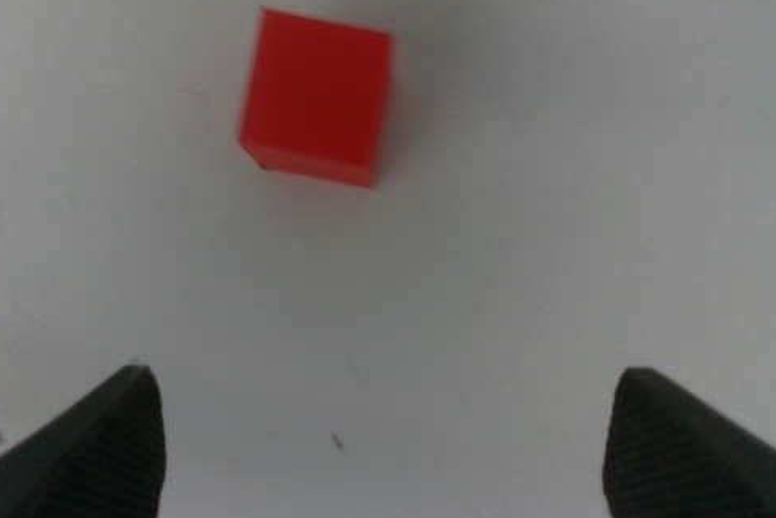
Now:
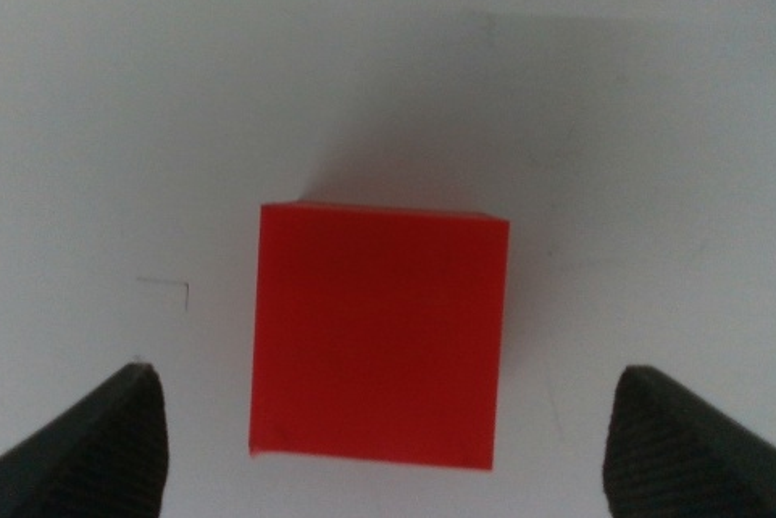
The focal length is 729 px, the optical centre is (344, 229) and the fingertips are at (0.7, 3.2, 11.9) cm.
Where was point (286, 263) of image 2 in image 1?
[275, 42]
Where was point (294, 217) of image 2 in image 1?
[284, 18]
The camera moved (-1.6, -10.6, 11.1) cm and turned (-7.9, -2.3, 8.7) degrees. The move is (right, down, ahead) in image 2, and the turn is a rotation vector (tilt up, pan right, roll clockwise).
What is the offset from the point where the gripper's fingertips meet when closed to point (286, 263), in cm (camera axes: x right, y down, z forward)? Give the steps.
In image 1: (275, 42)
Lens distortion: small
Without the rotation = (275, 42) rotated by (7.9, 2.3, -8.7) degrees = (265, -57)
Parallax in y = -57 - 263 = -320 px
Pixels from centre = -57 - 229 = -286 px
Depth = (focal length × move down - pixels from centre × move ahead) / parallax = (729 × (-10.6) - (-286) × 11.1) / (-320) = (-7727.4 - (-3174.6)) / (-320) = -4552.8 / (-320) = 14.2 cm
Right of the camera = (x - centre x) × depth / focal length = (286 - 344) × 14.2 / 729 = -1.1 cm
Down from the camera = (y - centre y) × depth / focal length = (263 - 229) × 14.2 / 729 = 0.7 cm
Offset = (right, down, depth) - fingertips = (-1.1, 0.7, 14.2) - (0.7, 3.2, 11.9) = (-1.8, -2.5, 2.3) cm
Between the fingers? no
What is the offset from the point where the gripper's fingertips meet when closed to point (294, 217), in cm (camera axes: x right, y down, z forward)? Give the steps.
In image 1: (284, 18)
Lens distortion: small
Without the rotation = (284, 18) rotated by (7.9, 2.3, -8.7) degrees = (270, -85)
Parallax in y = -85 - 217 = -302 px
Pixels from centre = -85 - 229 = -314 px
Depth = (focal length × move down - pixels from centre × move ahead) / parallax = (729 × (-10.6) - (-314) × 11.1) / (-302) = (-7727.4 - (-3485.4)) / (-302) = -4242 / (-302) = 14.0 cm
Right of the camera = (x - centre x) × depth / focal length = (294 - 344) × 14.0 / 729 = -1.0 cm
Down from the camera = (y - centre y) × depth / focal length = (217 - 229) × 14.0 / 729 = -0.2 cm
Offset = (right, down, depth) - fingertips = (-1.0, -0.2, 14.0) - (0.7, 3.2, 11.9) = (-1.7, -3.4, 2.1) cm
Between the fingers? no
